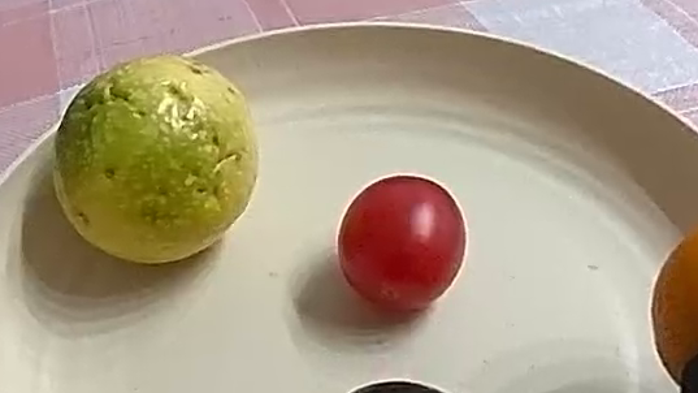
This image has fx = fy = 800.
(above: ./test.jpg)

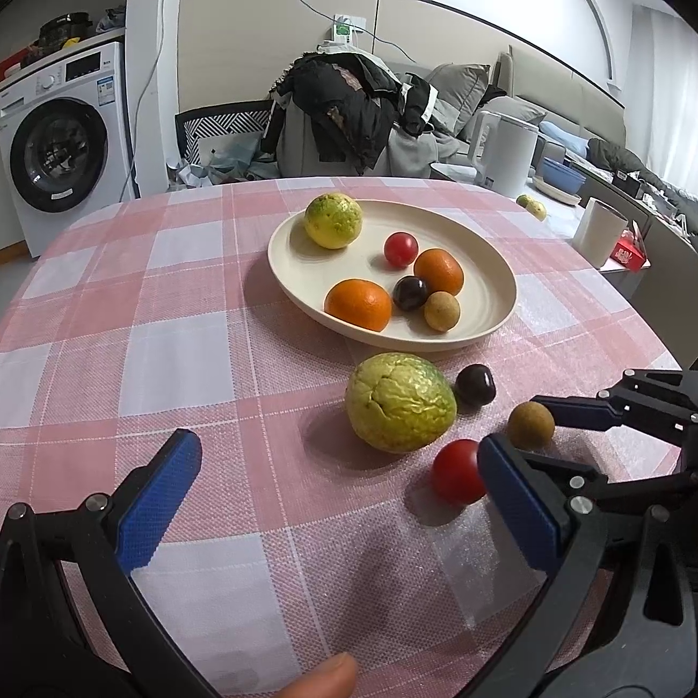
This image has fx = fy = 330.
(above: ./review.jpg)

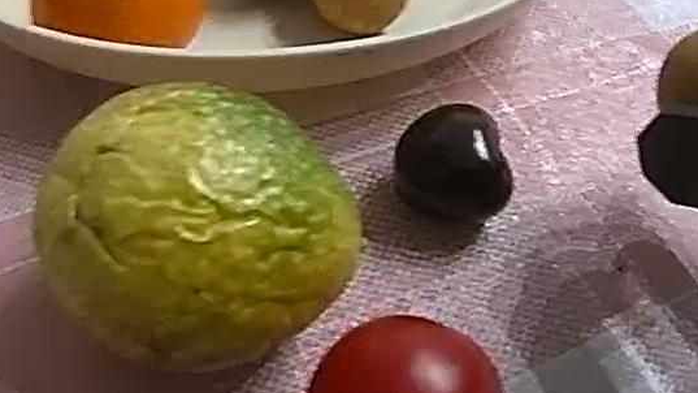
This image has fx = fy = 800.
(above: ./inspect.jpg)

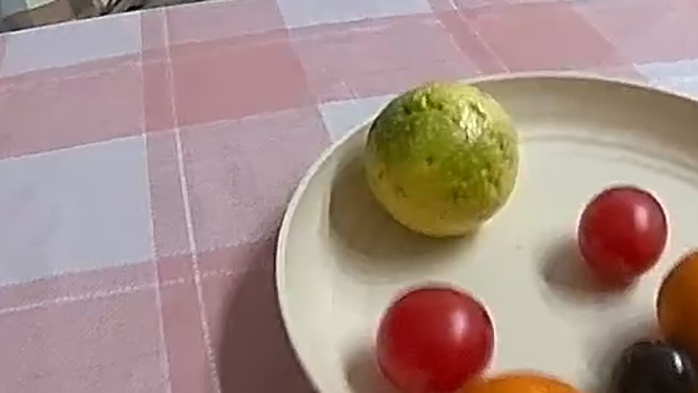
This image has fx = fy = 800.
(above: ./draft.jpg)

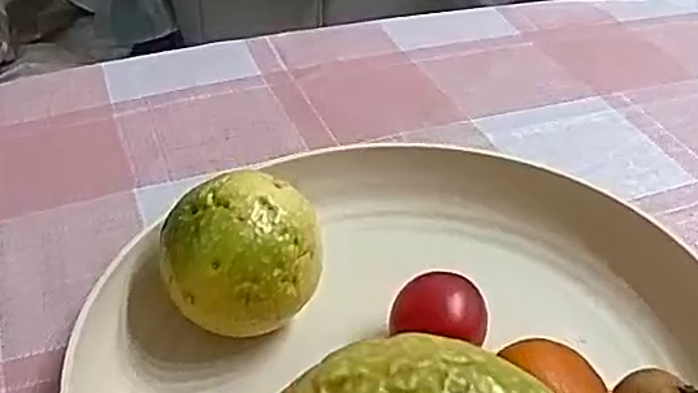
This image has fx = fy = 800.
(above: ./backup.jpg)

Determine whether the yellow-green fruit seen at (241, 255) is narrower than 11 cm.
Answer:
Yes.
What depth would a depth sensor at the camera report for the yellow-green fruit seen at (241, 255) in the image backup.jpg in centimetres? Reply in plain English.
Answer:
I'd estimate 21.6 cm.
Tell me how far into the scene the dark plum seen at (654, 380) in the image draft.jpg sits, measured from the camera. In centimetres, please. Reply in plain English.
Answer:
About 19.9 cm from the camera.
